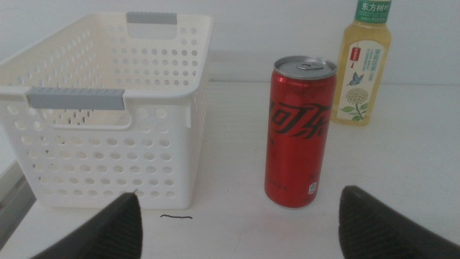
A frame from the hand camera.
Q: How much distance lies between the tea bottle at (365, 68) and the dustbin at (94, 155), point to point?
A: 34.6 cm.
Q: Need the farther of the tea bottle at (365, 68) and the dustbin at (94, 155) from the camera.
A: The tea bottle.
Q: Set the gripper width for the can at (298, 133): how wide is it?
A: 5.2 cm.
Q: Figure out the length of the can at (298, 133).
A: 15.1 cm.
